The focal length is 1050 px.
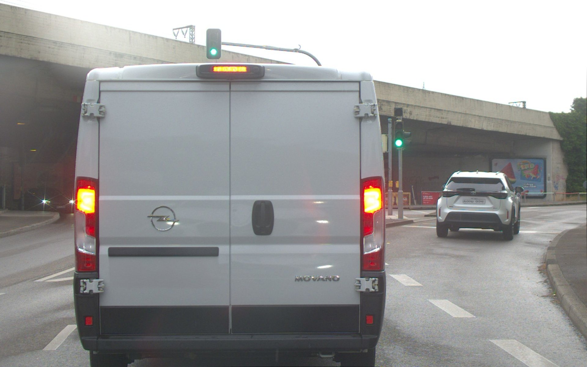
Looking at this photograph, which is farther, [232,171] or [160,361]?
[160,361]

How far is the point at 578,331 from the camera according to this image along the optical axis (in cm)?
1036

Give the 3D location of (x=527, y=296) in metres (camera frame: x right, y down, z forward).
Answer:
(2.93, 1.44, 13.02)

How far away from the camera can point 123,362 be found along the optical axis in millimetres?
6982

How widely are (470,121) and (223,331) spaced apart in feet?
183

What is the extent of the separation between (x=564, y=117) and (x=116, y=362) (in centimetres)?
6742

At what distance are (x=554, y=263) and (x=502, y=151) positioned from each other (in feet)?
181

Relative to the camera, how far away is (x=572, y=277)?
14467 mm

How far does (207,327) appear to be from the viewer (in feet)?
21.6

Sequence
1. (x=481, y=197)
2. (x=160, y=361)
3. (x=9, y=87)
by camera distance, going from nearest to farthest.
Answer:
(x=160, y=361) → (x=481, y=197) → (x=9, y=87)

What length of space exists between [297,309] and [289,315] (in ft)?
0.25

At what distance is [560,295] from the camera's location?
1311 cm

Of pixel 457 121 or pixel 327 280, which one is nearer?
pixel 327 280

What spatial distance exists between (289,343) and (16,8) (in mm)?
32016

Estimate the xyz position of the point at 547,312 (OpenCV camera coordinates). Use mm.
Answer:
(2890, 1484, 11845)

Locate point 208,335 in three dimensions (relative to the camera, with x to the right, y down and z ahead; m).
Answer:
(-0.53, 0.98, 6.62)

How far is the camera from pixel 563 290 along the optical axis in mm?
13402

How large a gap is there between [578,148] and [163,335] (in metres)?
69.7

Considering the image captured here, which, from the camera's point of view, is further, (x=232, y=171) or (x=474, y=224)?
(x=474, y=224)

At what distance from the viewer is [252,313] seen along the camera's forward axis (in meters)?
6.65

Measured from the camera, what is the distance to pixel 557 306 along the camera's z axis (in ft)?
40.2

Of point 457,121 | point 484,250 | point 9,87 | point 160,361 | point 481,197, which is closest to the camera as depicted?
point 160,361

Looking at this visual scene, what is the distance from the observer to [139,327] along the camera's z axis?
656cm
